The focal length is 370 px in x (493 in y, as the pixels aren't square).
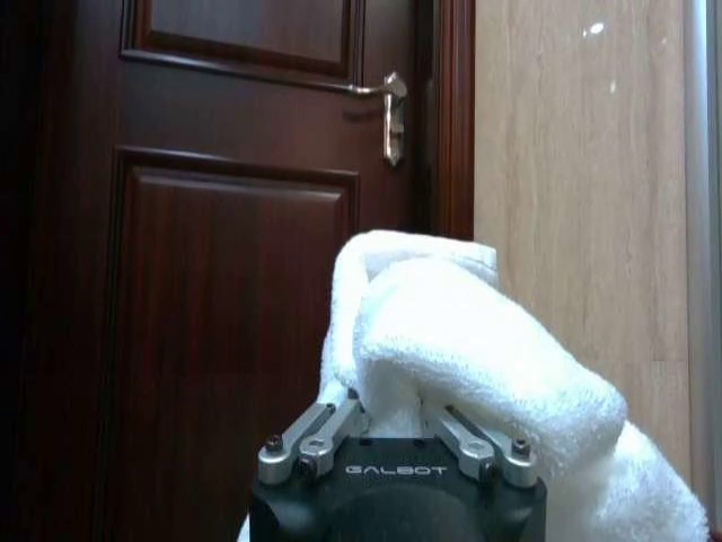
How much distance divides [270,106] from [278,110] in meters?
0.016

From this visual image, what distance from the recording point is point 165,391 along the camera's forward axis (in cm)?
65.6

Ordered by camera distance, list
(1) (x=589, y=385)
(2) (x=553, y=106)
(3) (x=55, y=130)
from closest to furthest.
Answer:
1. (1) (x=589, y=385)
2. (3) (x=55, y=130)
3. (2) (x=553, y=106)

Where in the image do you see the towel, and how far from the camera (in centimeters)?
(474,373), 15.7 centimeters

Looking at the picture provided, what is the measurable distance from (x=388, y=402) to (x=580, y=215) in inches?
27.99

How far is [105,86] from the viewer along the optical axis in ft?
2.159

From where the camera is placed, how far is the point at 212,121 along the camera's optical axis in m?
0.694

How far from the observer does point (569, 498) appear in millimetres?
152

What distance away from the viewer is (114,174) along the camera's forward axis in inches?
25.75

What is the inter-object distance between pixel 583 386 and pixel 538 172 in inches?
24.85

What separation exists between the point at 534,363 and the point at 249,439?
62.9cm

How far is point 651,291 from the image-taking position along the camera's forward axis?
2.465 feet

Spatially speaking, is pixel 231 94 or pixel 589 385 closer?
pixel 589 385

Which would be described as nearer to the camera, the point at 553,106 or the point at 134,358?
the point at 134,358

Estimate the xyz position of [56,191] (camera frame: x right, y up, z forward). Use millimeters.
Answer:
(-532, 107, 633)

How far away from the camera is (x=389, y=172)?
0.754 m

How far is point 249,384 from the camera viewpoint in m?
0.687

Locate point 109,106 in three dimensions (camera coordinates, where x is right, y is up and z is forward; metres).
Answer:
(-0.458, 0.226, 0.658)
